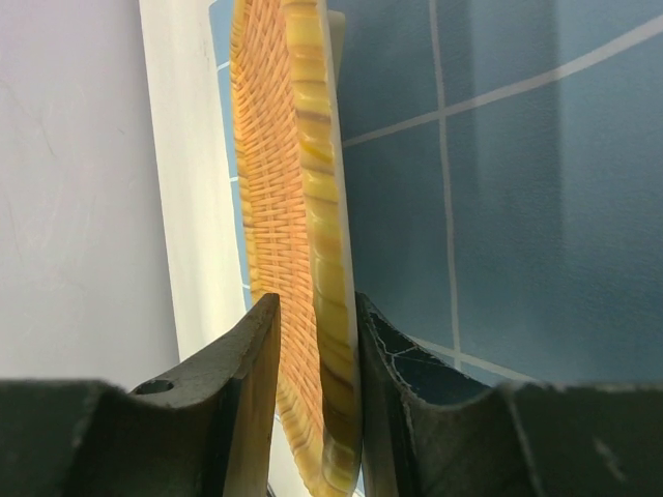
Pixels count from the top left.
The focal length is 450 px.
Question: I want the one farther from the camera, pixel (396, 124) or pixel (365, 208).
Answer: Pixel (365, 208)

Question: What distance separates pixel (96, 291) from the camera in millimeters?
Answer: ~684 mm

Question: Given pixel (238, 454) and pixel (353, 357), return the one closer to the camera.
Answer: Pixel (238, 454)

Question: Out of pixel (82, 371) and pixel (202, 69), which is closer in?
Answer: Pixel (202, 69)

Question: Please give distance of pixel (96, 291) from pixel (396, 124). Give it in millimeters.
Answer: ~657 mm

Question: Say how far pixel (202, 69) is from pixel (365, 208). Give it in millimeters.
Answer: ~271 mm

